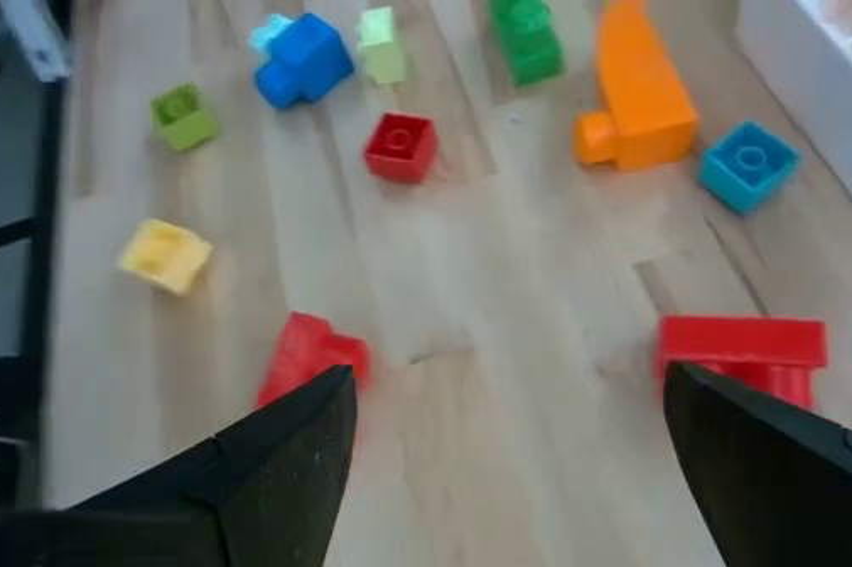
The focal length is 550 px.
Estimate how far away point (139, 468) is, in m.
0.27
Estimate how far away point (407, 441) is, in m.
0.26
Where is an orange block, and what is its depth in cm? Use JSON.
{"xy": [640, 134], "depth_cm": 27.2}
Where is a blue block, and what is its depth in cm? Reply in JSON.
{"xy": [749, 162], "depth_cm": 27.0}
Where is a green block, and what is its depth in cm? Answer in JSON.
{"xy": [183, 118], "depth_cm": 33.9}
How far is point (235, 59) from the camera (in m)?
0.39
